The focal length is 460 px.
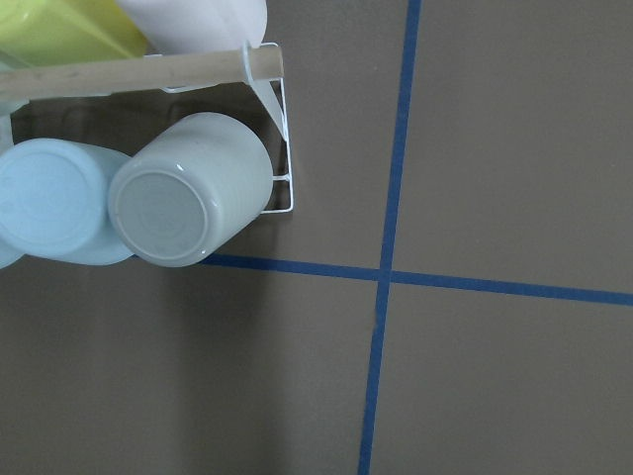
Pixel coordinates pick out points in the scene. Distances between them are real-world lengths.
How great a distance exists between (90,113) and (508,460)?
450mm

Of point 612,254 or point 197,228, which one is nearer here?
point 197,228

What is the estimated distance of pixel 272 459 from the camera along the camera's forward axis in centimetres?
38.9

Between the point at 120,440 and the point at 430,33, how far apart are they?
426mm

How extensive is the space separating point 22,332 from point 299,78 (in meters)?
0.314

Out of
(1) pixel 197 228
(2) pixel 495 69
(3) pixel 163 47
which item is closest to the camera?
(1) pixel 197 228

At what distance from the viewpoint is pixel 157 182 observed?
0.211 metres

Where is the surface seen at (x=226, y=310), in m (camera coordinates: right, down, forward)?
(-0.077, 0.062, 0.382)

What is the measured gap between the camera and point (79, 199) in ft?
0.713

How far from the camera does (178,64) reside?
19.8 centimetres

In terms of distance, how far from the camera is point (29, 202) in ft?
0.704

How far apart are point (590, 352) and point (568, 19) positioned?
10.71 inches

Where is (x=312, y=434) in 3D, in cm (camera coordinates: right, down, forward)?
(-0.5, 16.8, 38.7)

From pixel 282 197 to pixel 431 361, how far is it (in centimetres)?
18.5

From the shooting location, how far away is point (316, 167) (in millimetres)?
373

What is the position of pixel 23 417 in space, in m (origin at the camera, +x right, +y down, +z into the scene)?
(-0.252, 0.155, 0.389)

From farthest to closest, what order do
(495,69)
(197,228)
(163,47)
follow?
(495,69)
(163,47)
(197,228)

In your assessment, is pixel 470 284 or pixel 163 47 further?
pixel 470 284

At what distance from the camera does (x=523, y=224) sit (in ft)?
1.228

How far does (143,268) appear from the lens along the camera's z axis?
0.380 m

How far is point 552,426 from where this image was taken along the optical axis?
384 millimetres

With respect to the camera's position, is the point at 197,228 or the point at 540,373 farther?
the point at 540,373

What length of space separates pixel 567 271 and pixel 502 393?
114 mm
